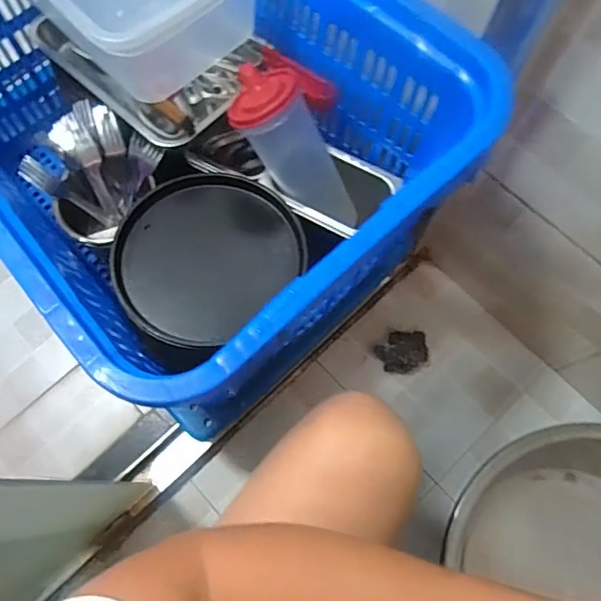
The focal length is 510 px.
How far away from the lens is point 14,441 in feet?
2.69

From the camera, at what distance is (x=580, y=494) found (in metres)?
0.83

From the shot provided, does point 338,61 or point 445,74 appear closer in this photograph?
point 445,74

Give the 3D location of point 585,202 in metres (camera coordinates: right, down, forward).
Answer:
(0.346, -0.118, 0.657)

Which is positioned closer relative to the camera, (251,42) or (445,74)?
(445,74)

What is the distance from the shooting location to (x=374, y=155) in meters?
0.69

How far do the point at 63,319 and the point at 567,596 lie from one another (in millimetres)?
831

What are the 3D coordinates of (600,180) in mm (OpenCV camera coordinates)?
(346, -138, 626)

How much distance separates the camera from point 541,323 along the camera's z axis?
0.87 m

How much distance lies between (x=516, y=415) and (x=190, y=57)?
0.73 m

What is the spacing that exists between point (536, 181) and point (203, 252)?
1.413ft

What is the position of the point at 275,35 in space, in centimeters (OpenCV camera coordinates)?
(-3.5, -33.4, 65.7)

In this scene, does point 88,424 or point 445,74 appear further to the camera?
point 88,424

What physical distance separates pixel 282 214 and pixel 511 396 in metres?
0.53

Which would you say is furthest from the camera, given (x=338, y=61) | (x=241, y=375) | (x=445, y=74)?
(x=241, y=375)

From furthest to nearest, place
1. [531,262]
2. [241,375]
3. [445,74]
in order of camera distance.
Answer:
[531,262]
[241,375]
[445,74]

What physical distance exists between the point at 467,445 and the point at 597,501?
0.691ft

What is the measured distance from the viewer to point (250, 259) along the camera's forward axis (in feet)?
2.10

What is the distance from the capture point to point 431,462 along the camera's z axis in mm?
857

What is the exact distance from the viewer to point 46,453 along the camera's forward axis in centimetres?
82.4

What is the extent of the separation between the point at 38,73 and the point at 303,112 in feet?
1.56

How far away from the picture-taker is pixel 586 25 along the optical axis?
51.2cm

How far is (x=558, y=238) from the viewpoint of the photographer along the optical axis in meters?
0.71
